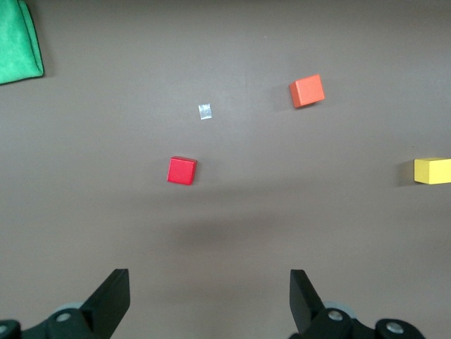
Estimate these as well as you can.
- width across the red cube at <182, 171>: 2 in.
- the orange cube at <307, 90> depth value: 21 in.
- estimated 3D distance, the folded green cloth at <17, 42> to the red cube at <182, 171>: 16 in.
